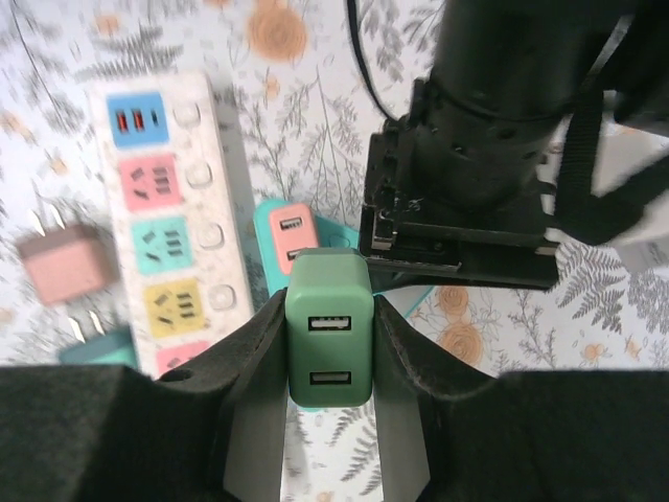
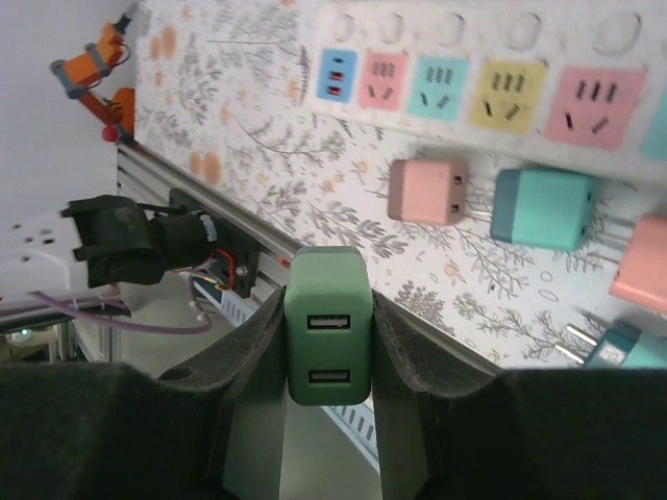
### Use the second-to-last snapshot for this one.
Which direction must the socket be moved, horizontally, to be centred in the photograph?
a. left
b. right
b.

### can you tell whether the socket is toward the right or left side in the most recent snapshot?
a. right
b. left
a.

